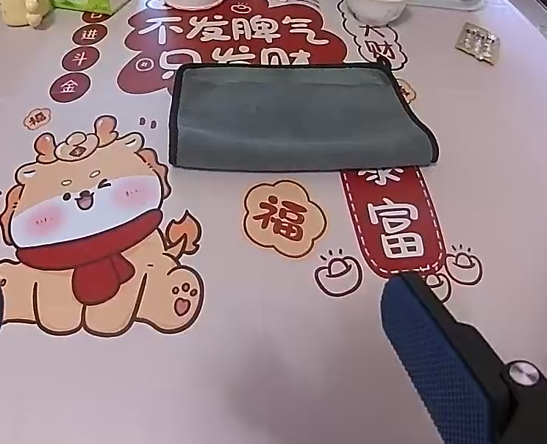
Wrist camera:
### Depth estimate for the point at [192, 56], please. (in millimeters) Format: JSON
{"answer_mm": 595}

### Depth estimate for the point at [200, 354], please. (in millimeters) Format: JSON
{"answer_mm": 359}

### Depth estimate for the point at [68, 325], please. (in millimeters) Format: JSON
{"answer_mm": 356}

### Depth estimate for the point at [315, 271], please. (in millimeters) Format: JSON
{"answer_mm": 416}

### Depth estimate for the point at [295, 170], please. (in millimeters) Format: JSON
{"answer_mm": 479}

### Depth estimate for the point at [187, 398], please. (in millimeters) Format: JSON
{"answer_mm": 336}

